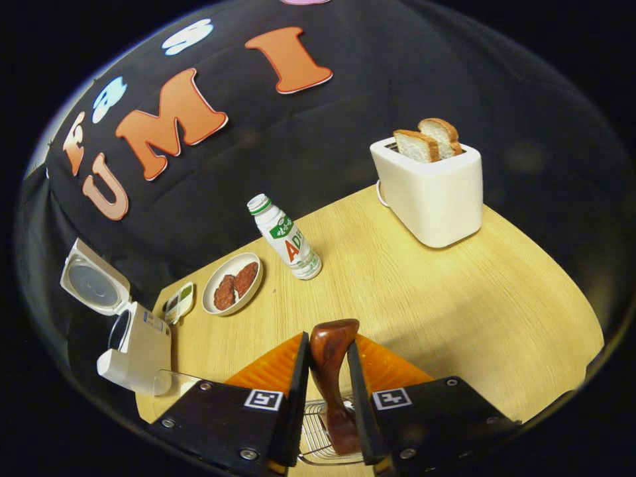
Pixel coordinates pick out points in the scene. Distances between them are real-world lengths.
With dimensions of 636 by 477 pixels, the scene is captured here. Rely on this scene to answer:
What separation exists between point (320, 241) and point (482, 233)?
0.343 meters

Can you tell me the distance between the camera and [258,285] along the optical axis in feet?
1.458

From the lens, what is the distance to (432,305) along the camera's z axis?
0.799 feet

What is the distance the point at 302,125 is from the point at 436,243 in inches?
18.57

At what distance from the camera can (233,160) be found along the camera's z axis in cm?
53.8

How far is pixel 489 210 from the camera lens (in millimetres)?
300

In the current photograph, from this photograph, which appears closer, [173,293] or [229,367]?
[229,367]

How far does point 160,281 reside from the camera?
722 millimetres

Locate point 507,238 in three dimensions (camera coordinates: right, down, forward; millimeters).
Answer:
(308, -1, 241)

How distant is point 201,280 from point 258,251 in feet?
0.850

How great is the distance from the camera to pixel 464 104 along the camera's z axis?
1.360ft

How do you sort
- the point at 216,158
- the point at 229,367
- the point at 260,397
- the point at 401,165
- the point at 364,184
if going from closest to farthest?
the point at 260,397
the point at 401,165
the point at 229,367
the point at 216,158
the point at 364,184

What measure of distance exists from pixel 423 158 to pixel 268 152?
436mm

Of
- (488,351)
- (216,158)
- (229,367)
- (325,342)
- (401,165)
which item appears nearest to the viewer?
(325,342)

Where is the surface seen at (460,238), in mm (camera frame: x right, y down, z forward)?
(226, 0, 281)

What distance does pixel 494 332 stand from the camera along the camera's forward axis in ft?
0.535

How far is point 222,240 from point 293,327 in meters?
0.500

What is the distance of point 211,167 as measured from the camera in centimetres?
53.7

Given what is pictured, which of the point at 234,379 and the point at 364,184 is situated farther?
the point at 364,184

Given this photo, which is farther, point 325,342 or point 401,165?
point 401,165

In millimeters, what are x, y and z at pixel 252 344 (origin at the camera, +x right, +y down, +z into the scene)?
(-122, 219, 332)

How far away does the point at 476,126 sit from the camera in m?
0.456

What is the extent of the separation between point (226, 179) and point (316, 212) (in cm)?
29.4
